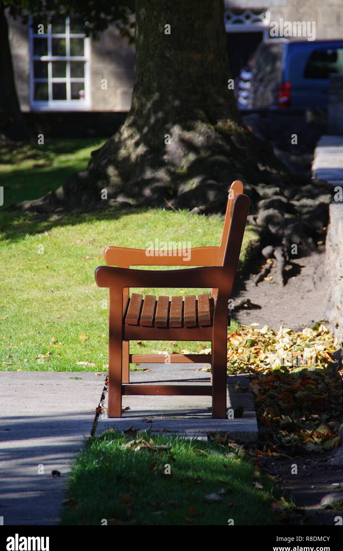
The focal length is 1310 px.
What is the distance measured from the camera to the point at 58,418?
7.81m

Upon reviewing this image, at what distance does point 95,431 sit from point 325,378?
304 centimetres

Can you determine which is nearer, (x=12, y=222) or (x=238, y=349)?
(x=238, y=349)

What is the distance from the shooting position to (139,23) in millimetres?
18217

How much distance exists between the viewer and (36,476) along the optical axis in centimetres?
633

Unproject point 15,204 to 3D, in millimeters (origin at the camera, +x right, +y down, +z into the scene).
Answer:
(-2316, -1049, 19411)

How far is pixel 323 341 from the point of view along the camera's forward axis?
38.9 feet

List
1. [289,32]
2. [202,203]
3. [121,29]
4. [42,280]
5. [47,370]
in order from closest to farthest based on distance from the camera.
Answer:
[47,370]
[42,280]
[202,203]
[121,29]
[289,32]

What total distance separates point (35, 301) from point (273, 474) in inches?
259

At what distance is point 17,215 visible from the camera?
18.6m

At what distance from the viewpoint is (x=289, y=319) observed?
44.5ft

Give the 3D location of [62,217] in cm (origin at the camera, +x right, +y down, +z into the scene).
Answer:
(-151, -80, 1799)

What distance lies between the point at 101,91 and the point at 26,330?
28.6 m

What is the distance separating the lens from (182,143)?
17930 millimetres

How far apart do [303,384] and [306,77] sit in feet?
74.5

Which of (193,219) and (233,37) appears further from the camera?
(233,37)

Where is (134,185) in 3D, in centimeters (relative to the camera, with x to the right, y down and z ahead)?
(-51, -125, 1816)

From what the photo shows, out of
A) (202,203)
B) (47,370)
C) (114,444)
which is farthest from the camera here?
(202,203)

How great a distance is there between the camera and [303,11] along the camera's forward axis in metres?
40.7

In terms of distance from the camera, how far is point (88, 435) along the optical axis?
7292 millimetres

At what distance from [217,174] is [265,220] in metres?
1.07

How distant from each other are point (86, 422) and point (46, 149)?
71.9 feet

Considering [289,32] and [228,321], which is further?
[289,32]
